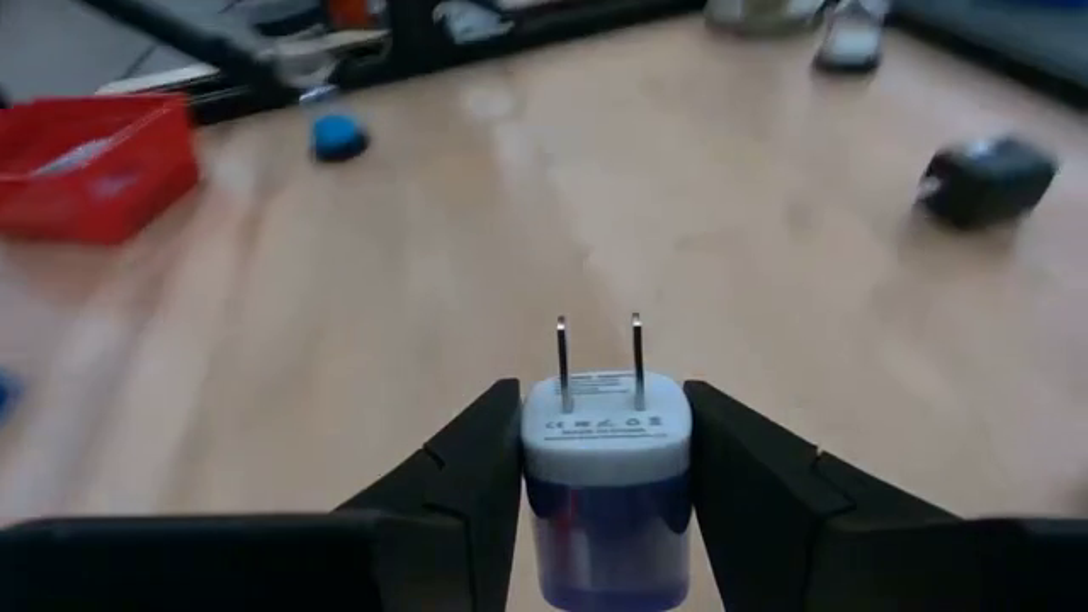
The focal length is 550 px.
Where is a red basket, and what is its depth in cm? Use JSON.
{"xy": [89, 201], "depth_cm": 33.9}
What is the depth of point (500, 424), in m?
0.084
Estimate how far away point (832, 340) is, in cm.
22.7
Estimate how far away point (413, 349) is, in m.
0.257
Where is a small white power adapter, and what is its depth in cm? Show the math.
Position in the image: (606, 419)
Edges: (526, 462), (689, 462)
Size in pixels = 689 - 526 = 163 px
Physical size ≈ 2.5 cm
Distance from the camera = focal length × physical size / size in pixels = 550 × 2.5 / 163 = 8.4 cm
